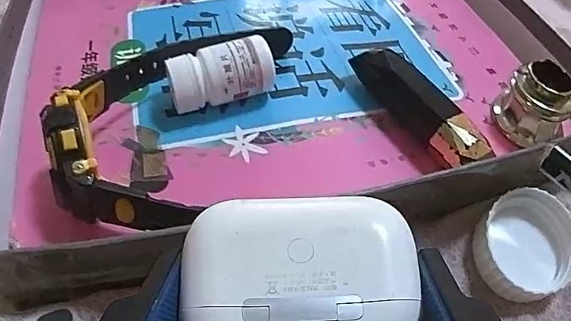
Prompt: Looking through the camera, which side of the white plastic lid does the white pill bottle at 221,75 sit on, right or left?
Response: left

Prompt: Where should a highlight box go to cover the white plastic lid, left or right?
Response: right

